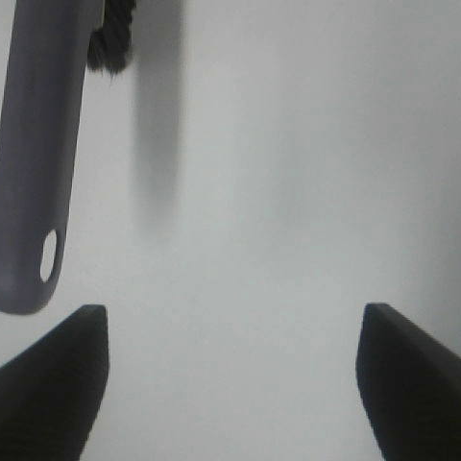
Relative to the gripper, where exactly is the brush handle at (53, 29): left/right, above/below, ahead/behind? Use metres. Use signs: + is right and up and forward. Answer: -0.07, 0.07, 0.11
